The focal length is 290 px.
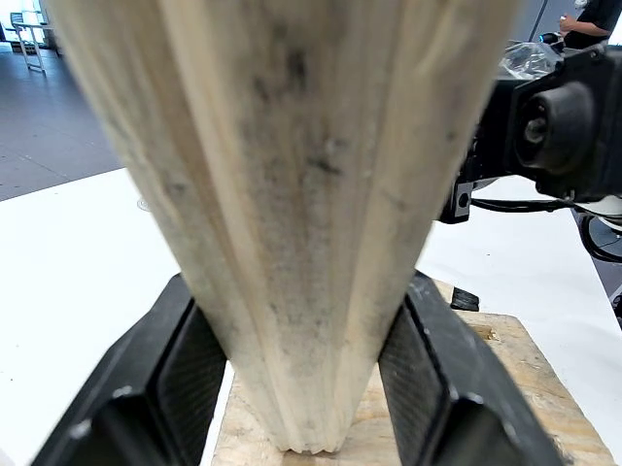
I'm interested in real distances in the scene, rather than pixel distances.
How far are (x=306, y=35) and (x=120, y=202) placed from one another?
0.388 m

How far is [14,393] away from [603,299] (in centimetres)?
53.6

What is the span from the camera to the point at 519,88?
12.6 centimetres

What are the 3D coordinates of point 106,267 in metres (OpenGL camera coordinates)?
(-0.184, -0.017, -0.265)

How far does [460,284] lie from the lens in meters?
0.320

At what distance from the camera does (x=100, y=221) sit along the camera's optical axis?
31.3 centimetres

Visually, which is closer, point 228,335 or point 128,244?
point 228,335

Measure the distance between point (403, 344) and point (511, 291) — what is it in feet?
1.089

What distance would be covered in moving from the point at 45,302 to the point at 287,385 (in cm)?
24.8

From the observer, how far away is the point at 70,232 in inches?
11.48

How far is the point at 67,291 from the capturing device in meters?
0.238

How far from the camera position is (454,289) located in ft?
0.940

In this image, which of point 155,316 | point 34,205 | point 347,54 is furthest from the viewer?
point 34,205

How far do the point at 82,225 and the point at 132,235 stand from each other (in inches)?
2.03

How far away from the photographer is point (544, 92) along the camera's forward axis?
119mm

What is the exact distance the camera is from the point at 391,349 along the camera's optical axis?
0.227ft

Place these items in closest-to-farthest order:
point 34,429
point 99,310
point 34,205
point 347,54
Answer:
point 347,54 → point 34,429 → point 99,310 → point 34,205

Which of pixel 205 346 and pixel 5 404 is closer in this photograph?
pixel 205 346

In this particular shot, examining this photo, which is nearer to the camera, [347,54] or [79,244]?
[347,54]

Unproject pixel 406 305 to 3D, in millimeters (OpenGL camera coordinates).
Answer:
(21, -13, -65)

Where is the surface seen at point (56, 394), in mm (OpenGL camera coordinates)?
(-155, -89, -178)

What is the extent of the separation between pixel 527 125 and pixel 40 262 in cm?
36.2

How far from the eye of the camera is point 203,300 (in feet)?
0.198
